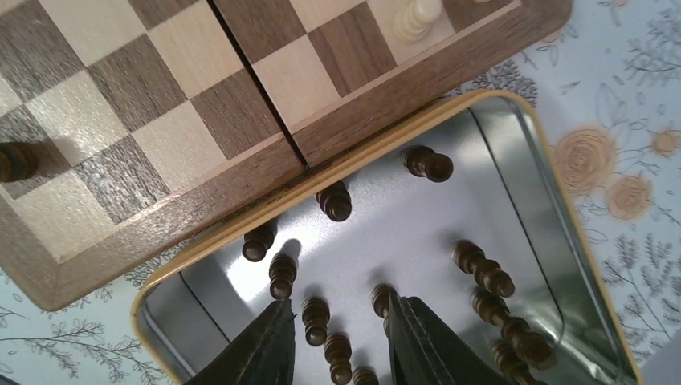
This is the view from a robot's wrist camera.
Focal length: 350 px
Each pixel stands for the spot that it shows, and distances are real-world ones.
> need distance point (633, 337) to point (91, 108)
34.6 cm
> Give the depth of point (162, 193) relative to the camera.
15.6 cm
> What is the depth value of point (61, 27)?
13.8 cm
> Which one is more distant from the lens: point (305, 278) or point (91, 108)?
Point (305, 278)
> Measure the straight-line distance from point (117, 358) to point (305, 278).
12.0 cm
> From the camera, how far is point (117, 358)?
19.8 cm
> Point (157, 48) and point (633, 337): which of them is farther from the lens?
Point (633, 337)
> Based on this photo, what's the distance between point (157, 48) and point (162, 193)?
6.2 cm
